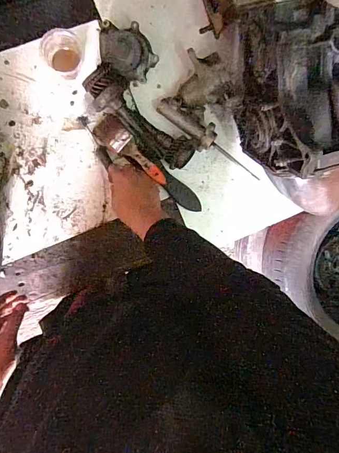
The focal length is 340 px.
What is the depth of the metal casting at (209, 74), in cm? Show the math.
Edge pixels: (177, 91), (235, 91)
Actual span across the view ≈ 10.9 cm
Apparent span = 235 - 177 = 58 px
Depth = focal length × actual span / apparent span = 340 × 10.9 / 58 = 63.9 cm
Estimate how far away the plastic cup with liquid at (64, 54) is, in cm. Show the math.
Edge pixels: (64, 28), (64, 79)
Actual span across the view ≈ 8.9 cm
Apparent span = 79 - 28 = 51 px
Depth = focal length × actual span / apparent span = 340 × 8.9 / 51 = 59.3 cm
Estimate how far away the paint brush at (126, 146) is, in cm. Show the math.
Edge pixels: (104, 115), (161, 185)
Actual span across the view ≈ 16.9 cm
Apparent span = √((161 - 104)² + (185 - 115)²) = 90 px
Depth = focal length × actual span / apparent span = 340 × 16.9 / 90 = 63.8 cm
